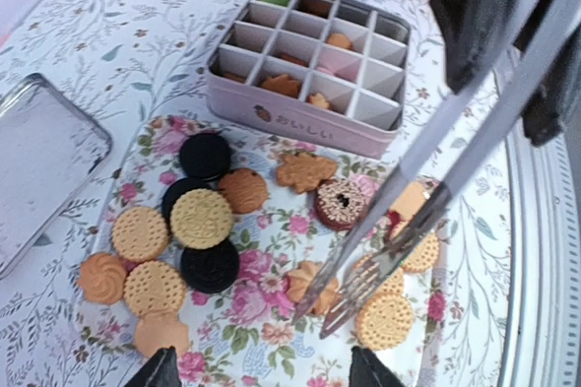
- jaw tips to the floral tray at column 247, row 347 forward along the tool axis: 0.10 m
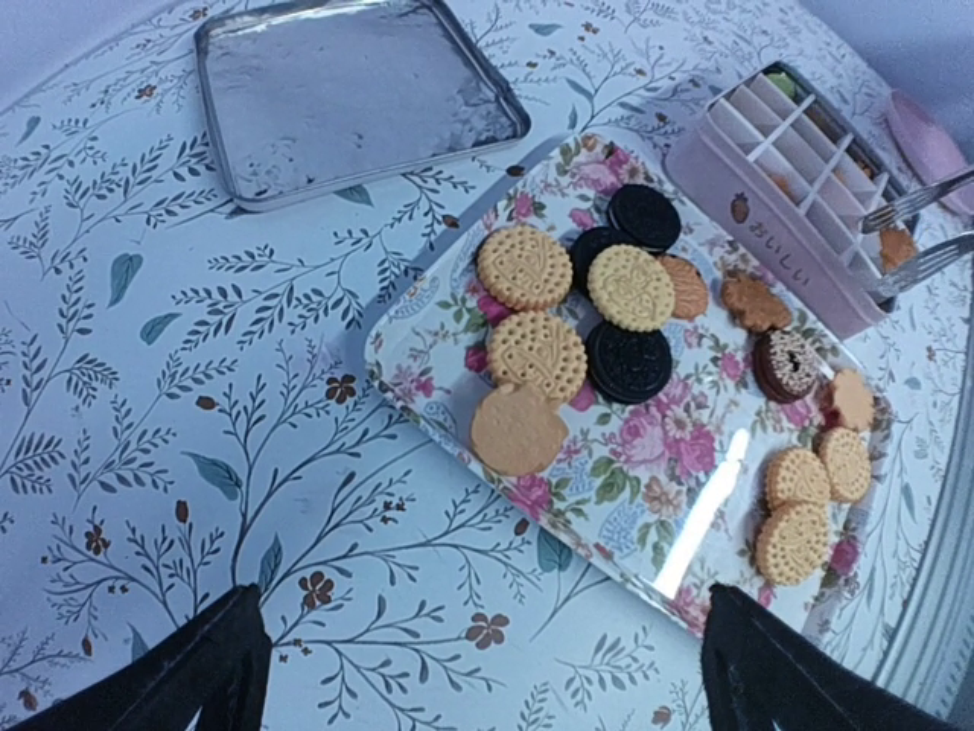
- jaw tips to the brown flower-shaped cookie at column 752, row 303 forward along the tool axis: 0.21 m
